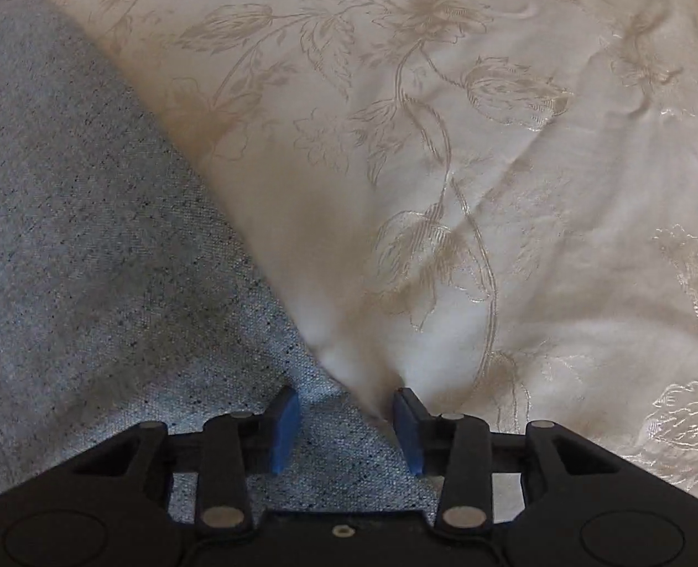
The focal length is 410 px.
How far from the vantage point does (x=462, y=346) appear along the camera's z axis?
146 mm

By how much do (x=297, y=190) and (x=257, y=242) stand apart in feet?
0.091

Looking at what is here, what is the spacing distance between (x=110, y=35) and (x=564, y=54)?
303 mm

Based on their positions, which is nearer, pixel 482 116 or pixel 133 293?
pixel 133 293

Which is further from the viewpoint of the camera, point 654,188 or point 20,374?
point 654,188

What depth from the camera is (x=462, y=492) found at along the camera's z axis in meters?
0.062

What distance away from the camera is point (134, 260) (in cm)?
14.9

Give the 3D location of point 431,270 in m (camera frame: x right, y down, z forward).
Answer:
(0.031, -0.005, 0.157)

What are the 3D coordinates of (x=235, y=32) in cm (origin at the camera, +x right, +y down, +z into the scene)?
(-6.7, -14.9, 20.7)

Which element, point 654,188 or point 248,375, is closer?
point 248,375

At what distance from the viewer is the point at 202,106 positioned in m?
0.184

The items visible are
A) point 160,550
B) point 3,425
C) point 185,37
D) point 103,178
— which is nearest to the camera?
point 160,550

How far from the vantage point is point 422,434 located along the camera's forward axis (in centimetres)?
9.4

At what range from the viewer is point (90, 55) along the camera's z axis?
207 mm

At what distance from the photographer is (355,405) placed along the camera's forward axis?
13.4 centimetres

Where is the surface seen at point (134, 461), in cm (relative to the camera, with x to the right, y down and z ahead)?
(-4.2, 3.4, 6.8)

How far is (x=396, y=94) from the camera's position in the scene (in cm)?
18.8

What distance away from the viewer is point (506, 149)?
17.7 centimetres

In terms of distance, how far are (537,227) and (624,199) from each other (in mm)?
59

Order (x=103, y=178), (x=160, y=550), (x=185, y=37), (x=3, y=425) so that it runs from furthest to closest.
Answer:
(x=185, y=37) → (x=103, y=178) → (x=3, y=425) → (x=160, y=550)

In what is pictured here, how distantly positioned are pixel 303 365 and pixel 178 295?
0.053 metres

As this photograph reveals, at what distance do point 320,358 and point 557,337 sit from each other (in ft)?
0.301

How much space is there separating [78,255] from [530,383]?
0.195m
